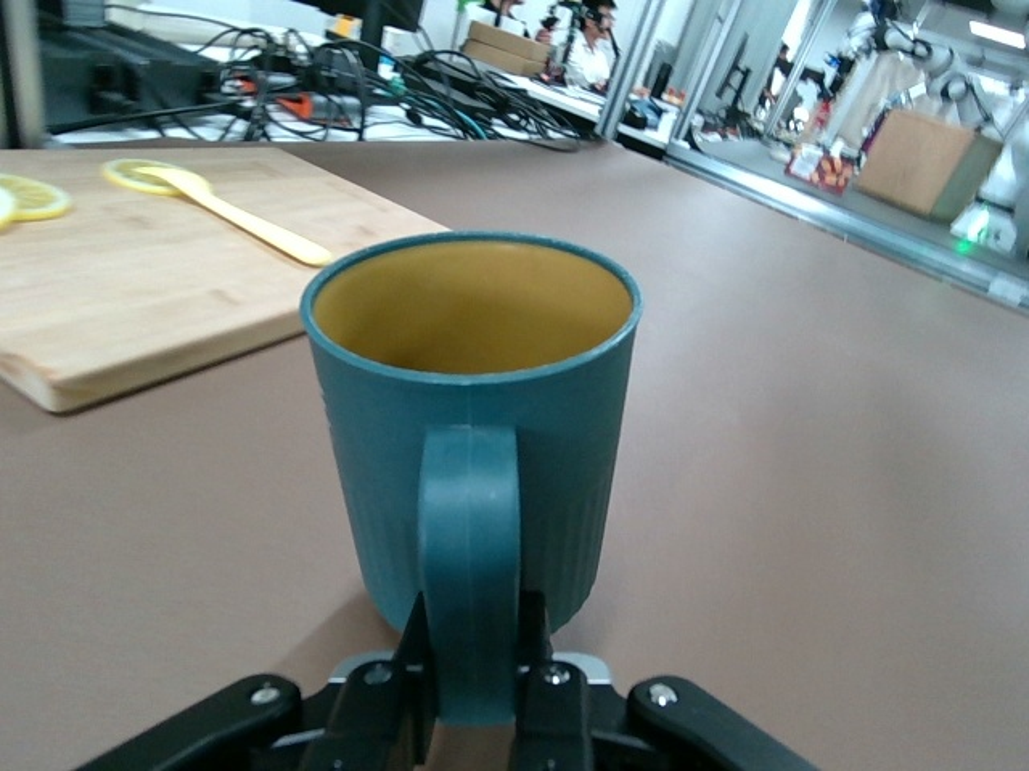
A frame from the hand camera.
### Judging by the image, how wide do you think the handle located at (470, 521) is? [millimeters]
17 mm

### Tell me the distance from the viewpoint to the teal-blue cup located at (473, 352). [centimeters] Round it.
19 cm

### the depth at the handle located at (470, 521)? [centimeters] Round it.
11 cm

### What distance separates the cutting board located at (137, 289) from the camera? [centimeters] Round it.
30 cm

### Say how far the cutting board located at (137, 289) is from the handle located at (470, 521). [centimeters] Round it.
27 cm

